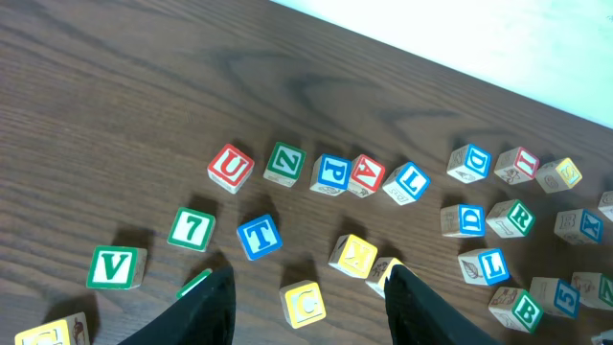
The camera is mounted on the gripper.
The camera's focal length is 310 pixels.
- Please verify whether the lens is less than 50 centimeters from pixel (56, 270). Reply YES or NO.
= YES
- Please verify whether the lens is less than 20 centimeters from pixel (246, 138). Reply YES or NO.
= NO
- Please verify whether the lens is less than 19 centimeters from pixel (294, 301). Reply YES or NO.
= NO
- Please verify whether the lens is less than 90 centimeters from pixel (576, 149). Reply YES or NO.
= YES
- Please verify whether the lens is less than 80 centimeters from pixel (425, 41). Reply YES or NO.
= YES
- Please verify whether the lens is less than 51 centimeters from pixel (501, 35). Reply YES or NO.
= YES
